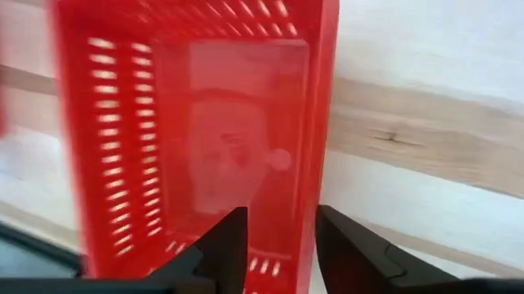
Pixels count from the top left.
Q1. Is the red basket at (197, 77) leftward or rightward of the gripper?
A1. Hmm, left.

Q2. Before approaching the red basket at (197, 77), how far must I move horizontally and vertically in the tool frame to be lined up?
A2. It's 42 millimeters to the left and 43 millimeters up.

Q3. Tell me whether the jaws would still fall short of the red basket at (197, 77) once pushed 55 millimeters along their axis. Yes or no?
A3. Yes

